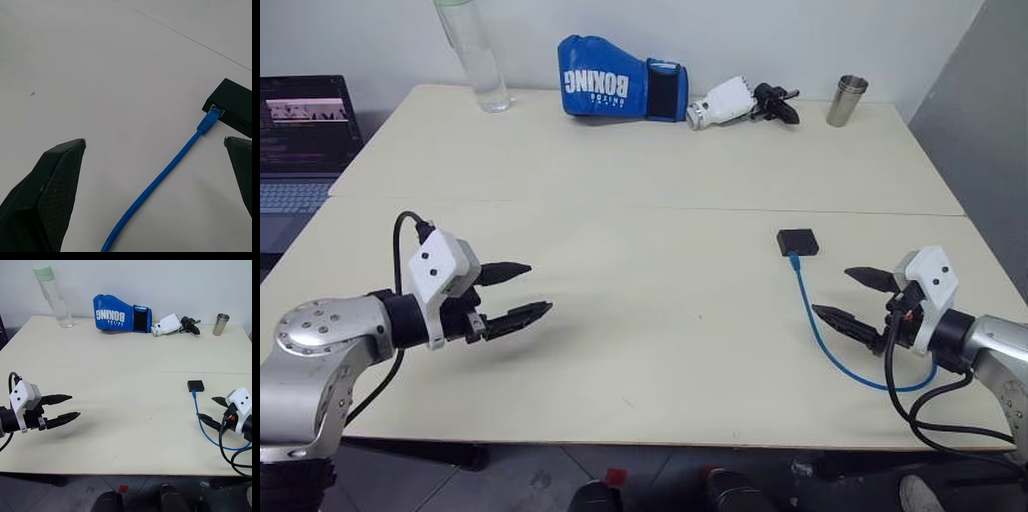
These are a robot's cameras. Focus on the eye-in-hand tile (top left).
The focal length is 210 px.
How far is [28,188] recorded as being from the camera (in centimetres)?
6.2

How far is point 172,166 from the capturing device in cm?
16.7

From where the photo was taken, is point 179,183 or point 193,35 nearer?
point 179,183

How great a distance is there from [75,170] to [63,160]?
0.053 feet

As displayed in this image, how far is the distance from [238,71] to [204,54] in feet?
0.170

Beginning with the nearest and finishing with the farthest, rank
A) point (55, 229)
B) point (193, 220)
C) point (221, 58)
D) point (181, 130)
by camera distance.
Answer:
1. point (55, 229)
2. point (193, 220)
3. point (181, 130)
4. point (221, 58)

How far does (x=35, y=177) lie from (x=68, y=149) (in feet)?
0.064

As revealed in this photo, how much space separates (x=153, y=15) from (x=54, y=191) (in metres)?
0.361

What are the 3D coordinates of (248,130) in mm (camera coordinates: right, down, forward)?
(115, 4, 189)

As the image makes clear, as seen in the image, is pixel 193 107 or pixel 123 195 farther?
pixel 193 107

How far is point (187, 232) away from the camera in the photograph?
0.141 metres

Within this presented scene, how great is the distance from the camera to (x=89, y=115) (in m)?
0.216

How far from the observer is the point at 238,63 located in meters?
0.272

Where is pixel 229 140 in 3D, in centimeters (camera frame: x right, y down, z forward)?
(5.0, 0.7, 9.7)

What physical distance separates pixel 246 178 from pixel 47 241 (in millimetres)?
76

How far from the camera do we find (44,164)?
0.071m

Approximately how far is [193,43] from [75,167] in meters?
0.282

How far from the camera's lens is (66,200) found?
0.253 ft

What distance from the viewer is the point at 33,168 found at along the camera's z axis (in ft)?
0.228

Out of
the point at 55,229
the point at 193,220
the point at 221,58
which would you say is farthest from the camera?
the point at 221,58

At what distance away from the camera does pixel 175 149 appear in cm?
18.8

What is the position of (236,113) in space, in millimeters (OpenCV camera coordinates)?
(103, -12, 186)

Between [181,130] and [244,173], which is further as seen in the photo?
[181,130]
